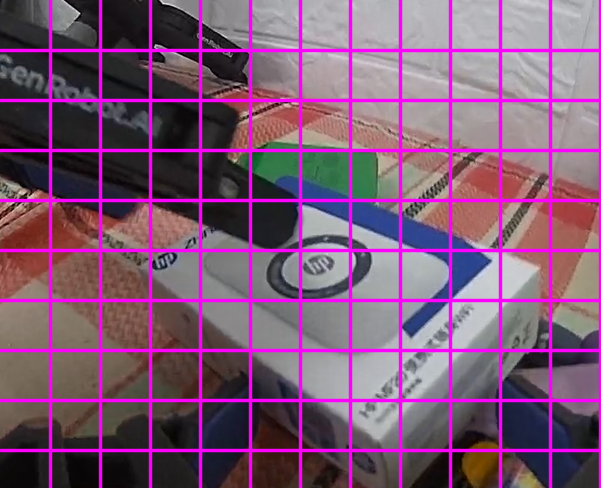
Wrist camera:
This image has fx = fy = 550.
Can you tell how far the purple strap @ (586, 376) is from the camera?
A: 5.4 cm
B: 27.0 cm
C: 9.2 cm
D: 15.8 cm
D
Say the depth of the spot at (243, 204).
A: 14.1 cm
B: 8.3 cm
A
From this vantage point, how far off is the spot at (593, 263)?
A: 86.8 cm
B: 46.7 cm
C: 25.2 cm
C
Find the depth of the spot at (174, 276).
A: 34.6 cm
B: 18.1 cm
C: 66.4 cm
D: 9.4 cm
B
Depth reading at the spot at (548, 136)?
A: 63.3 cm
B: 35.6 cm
B
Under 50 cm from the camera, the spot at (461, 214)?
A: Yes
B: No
A
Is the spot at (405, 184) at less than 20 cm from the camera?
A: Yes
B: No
B
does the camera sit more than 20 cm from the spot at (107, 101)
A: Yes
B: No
B
